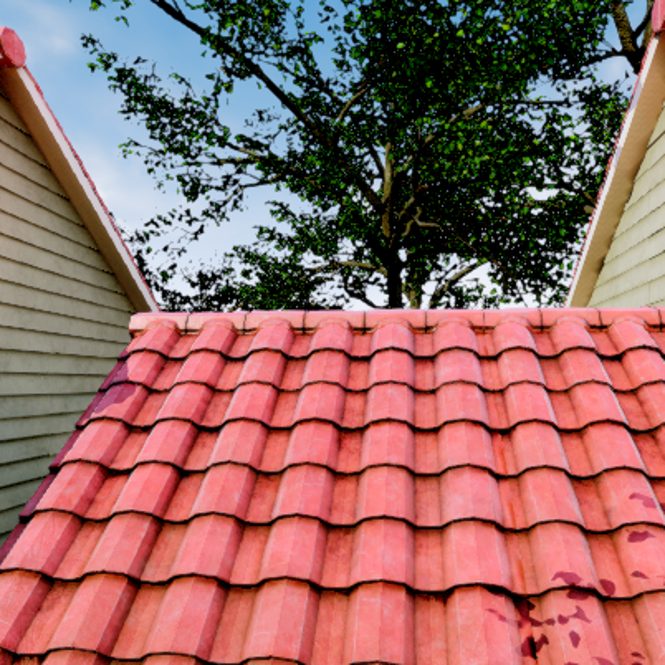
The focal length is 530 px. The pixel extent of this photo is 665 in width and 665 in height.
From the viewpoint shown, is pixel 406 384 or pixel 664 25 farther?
pixel 664 25

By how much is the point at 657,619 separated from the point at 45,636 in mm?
3370

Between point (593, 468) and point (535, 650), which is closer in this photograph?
point (535, 650)

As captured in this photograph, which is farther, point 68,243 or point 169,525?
point 68,243

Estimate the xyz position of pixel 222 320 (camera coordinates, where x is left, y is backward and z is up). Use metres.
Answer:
(1.03, -5.14, 0.08)

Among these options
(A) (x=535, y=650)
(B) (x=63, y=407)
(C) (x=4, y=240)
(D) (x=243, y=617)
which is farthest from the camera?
(B) (x=63, y=407)

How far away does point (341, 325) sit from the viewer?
4.94 meters

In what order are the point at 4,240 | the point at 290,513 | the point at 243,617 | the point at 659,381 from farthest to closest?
the point at 4,240 → the point at 659,381 → the point at 290,513 → the point at 243,617

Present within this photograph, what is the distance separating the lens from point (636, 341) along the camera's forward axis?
14.0ft

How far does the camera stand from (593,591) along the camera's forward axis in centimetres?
272

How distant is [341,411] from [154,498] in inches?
57.6

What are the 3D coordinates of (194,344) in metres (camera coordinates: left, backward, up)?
(1.23, -4.87, -0.15)

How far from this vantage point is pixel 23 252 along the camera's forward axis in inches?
253

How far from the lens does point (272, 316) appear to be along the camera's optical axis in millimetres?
5085

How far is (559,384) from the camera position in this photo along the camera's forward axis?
4.08 meters

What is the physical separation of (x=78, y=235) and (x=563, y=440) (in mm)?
6619

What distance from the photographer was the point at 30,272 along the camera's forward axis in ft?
21.4

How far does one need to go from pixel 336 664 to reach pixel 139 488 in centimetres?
177

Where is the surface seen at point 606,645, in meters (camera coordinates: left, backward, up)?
(-1.41, -2.48, -1.61)

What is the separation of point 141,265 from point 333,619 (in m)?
43.8

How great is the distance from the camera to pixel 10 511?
19.5 feet

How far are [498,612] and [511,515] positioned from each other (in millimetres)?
677

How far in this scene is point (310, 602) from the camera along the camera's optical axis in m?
2.88
